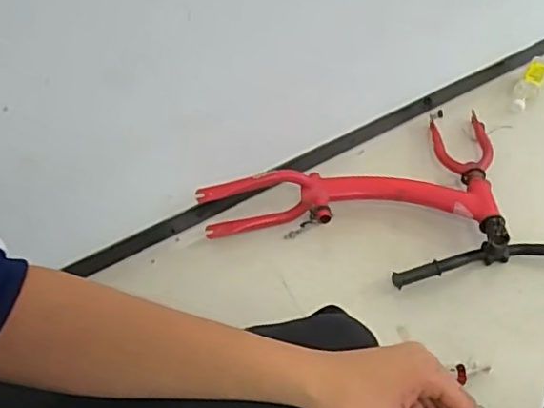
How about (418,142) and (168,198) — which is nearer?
(168,198)

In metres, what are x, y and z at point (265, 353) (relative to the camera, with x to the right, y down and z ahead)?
(-0.004, 0.101, 0.399)

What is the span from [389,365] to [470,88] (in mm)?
1085

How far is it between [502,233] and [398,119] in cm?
40.1

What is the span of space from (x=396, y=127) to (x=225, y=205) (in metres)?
0.426

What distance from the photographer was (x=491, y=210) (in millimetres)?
1032

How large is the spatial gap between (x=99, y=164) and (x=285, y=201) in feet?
1.210

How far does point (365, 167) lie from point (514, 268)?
1.291 ft

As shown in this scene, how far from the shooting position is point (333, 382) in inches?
15.16

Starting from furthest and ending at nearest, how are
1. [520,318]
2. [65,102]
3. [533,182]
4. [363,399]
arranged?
[533,182]
[65,102]
[520,318]
[363,399]

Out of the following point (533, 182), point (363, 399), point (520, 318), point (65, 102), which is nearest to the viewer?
point (363, 399)

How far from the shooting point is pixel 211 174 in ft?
3.628

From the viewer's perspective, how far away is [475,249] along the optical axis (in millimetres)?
1047

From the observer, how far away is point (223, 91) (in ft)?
3.327

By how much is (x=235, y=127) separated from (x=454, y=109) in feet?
1.844

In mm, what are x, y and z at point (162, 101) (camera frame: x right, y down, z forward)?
(-189, -181, 1049)

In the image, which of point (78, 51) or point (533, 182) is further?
point (533, 182)

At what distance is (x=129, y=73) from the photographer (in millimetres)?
1031

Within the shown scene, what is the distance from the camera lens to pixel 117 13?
0.961m

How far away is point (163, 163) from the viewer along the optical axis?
110.7cm

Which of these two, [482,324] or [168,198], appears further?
[168,198]

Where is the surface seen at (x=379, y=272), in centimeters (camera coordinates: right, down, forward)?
(21.1, 13.3, 111.1)

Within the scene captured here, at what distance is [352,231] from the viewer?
3.828 feet
